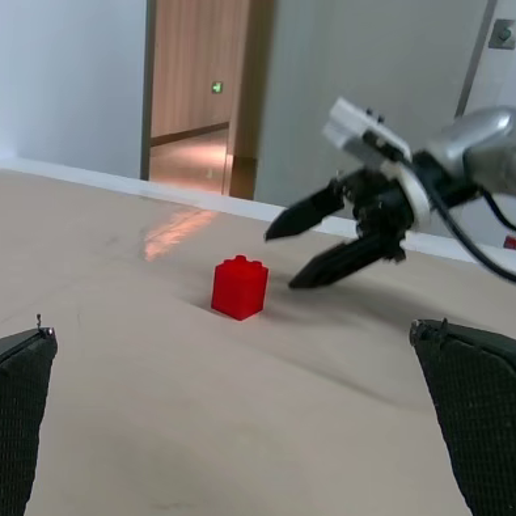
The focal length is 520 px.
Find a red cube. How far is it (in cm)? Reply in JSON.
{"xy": [240, 287], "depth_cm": 40.0}
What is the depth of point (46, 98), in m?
0.920
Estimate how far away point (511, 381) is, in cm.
7.3
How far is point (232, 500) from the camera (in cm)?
23.9
